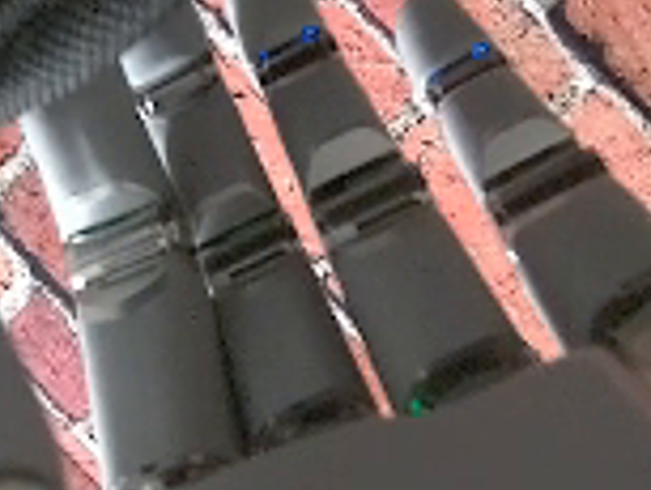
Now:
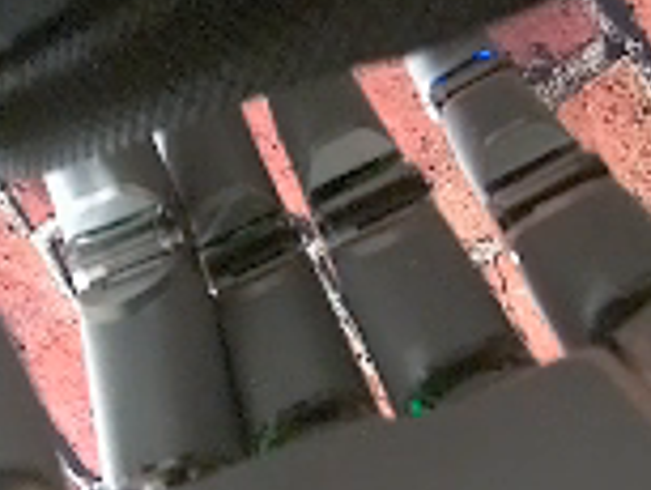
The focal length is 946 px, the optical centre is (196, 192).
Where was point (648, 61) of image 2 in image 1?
out of view
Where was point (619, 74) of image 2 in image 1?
out of view
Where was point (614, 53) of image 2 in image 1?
out of view
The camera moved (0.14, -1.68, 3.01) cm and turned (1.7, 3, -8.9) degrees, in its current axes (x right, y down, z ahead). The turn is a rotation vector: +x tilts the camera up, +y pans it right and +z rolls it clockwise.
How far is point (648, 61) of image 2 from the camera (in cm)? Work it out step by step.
Same point in image 1: out of view, so can't triangulate
Depth by eye ≈ 49.1 cm
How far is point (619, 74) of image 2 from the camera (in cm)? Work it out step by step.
Same point in image 1: out of view, so can't triangulate
Depth by eye ≈ 49.4 cm
